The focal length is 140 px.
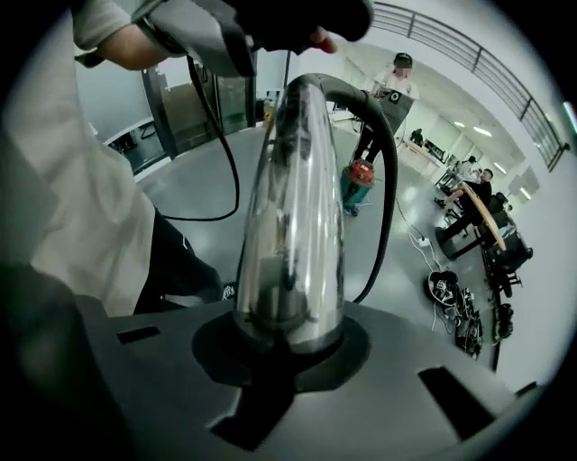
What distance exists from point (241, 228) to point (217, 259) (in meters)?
0.316

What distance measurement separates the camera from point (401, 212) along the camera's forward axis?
4.873 feet

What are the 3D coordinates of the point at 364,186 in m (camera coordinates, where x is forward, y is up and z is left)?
(1.069, 0.342, -0.695)

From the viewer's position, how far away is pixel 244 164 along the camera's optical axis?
64.32 inches

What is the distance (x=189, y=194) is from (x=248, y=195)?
64.8 cm

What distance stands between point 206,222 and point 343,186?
4.216ft

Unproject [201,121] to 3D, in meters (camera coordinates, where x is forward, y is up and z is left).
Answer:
(1.619, 1.645, 1.307)

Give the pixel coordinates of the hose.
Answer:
[389,181]

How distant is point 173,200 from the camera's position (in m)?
1.188

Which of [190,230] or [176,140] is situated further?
[176,140]

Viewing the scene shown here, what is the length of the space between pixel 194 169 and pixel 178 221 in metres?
0.826

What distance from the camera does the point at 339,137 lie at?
2835 mm

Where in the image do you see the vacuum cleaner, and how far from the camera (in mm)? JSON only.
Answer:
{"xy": [358, 175], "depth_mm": 1053}

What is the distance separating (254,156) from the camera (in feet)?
5.821

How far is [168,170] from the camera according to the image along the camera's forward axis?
1461 mm

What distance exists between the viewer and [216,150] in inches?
70.69

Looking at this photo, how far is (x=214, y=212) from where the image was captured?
116.1 cm

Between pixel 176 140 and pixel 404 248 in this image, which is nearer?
pixel 404 248

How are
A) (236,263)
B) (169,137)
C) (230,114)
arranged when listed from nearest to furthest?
(236,263) < (169,137) < (230,114)

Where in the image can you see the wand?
(292,207)
